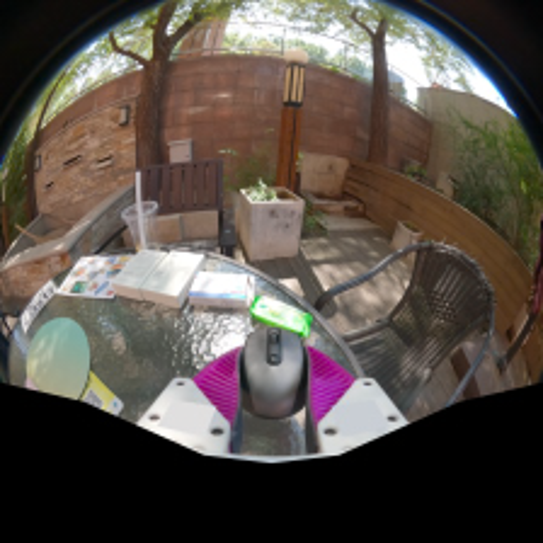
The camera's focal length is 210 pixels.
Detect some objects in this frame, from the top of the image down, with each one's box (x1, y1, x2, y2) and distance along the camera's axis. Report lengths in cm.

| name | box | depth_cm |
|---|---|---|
| wooden lamp post | [276, 51, 308, 192] | 180.5 |
| white square planter | [167, 138, 192, 162] | 241.2 |
| brown wooden chair | [141, 160, 235, 257] | 93.4 |
| white square planter | [238, 187, 305, 259] | 162.1 |
| clear plastic cup | [121, 201, 158, 252] | 40.7 |
| white square planter | [390, 221, 422, 264] | 204.3 |
| dark wicker chair | [315, 242, 495, 412] | 56.0 |
| blue and white book | [189, 272, 255, 308] | 34.0 |
| bright green packet | [250, 296, 313, 337] | 31.2 |

